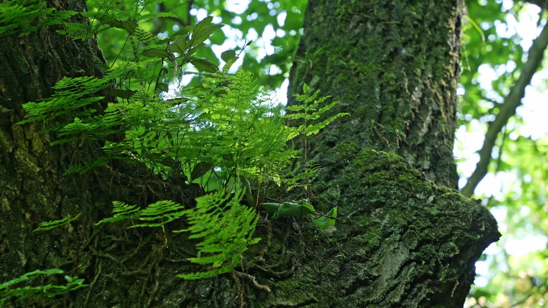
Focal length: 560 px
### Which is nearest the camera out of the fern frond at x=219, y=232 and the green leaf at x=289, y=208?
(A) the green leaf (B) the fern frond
B

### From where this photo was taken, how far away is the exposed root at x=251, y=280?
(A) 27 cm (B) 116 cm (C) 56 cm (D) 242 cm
B

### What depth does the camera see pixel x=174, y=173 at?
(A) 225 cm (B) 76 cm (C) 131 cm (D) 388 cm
C

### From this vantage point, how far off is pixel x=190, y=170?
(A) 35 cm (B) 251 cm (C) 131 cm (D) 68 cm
C

